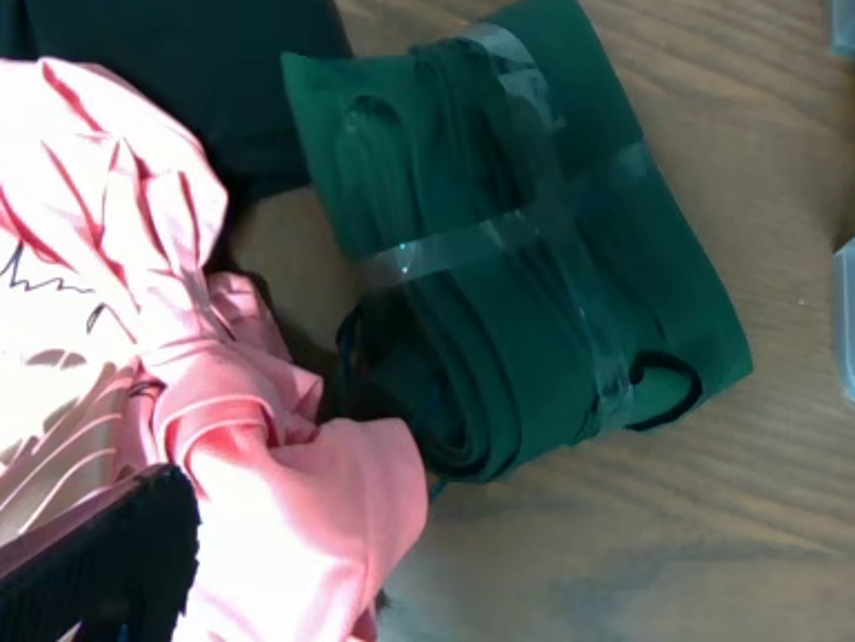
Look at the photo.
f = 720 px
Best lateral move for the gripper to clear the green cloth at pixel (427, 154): right.
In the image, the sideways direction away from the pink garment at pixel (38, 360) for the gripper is right.
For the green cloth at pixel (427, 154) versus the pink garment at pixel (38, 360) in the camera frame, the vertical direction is up.
